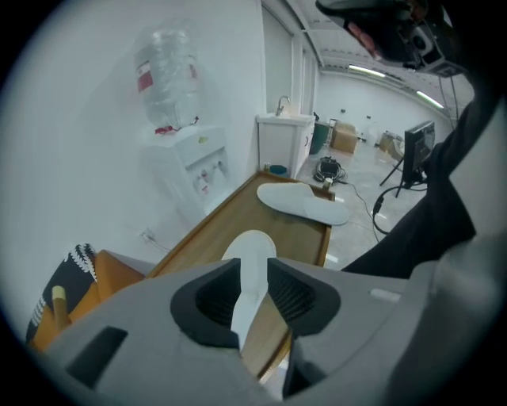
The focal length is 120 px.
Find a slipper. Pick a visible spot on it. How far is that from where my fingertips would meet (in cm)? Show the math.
Where the fingertips would meet: pixel (261, 256), depth ≈ 11.0 cm
Slipper: pixel (296, 199), depth ≈ 31.7 cm
Ahead = object depth − fingertip depth = 31.7 − 11.0 = 20.7 cm
Right of the fingertips ≈ 11.0 cm
Down from the fingertips ≈ -5.7 cm
Straight-line distance = √(ahead² + right² + down²) = √(20.7² + 11.0² + (-5.7)²) = 24.1 cm
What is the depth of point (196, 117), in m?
0.49
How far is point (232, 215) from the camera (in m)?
0.33
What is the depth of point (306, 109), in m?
2.75
